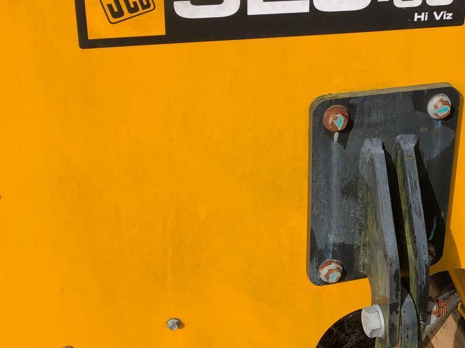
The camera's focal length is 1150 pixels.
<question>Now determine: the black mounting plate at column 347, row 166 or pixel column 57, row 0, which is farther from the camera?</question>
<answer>the black mounting plate at column 347, row 166</answer>
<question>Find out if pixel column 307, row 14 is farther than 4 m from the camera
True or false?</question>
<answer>false</answer>
